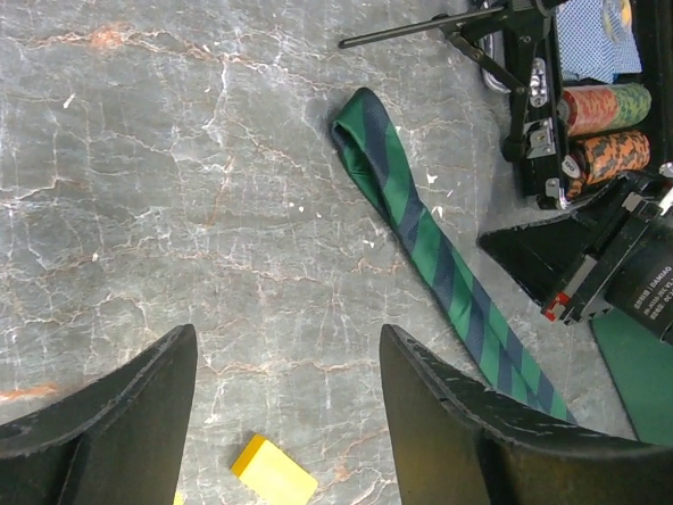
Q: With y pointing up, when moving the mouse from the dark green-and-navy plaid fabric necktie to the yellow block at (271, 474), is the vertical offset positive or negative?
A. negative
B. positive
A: A
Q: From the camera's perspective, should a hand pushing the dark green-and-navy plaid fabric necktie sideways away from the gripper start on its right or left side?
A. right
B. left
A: B
